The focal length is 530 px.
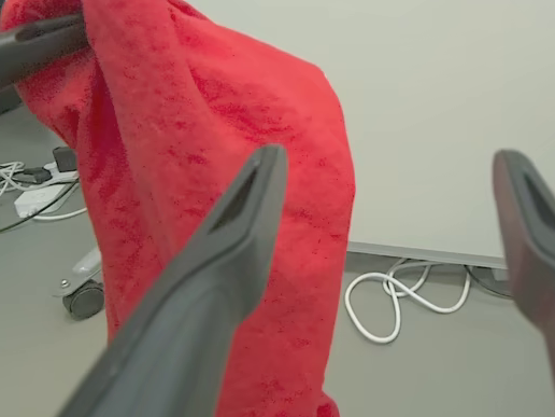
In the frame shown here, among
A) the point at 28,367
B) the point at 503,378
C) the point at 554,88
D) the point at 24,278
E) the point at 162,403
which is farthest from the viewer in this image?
the point at 24,278

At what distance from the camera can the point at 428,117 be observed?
2.299ft

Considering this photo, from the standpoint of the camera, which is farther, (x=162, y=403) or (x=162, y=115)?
(x=162, y=115)

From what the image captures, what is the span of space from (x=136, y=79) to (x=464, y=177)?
644 mm

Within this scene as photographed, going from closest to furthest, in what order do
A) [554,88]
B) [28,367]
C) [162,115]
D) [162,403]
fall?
[162,403]
[162,115]
[554,88]
[28,367]

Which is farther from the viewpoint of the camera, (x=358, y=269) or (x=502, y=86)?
(x=358, y=269)

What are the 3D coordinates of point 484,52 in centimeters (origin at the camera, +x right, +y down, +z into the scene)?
(25.8, -19.6, 61.7)

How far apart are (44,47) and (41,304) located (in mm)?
936

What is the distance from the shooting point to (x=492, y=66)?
0.62 m

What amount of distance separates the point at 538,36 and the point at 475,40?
7.7 centimetres

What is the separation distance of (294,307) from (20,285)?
104.3 centimetres

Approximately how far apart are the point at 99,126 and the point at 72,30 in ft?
0.11

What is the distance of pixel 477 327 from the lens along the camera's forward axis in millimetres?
772

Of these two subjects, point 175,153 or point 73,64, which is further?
point 73,64

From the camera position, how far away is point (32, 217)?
1334 millimetres

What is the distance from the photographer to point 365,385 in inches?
28.81

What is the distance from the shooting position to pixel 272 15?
28.78 inches

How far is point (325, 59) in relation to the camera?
2.380ft

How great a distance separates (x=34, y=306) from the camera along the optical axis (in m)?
1.04

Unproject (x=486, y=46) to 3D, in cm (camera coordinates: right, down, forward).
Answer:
(25.9, -20.1, 61.2)

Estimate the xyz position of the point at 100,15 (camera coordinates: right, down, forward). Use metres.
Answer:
(-0.050, -0.055, 0.156)

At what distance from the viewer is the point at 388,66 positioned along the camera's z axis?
2.258 feet

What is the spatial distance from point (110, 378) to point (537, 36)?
0.65m
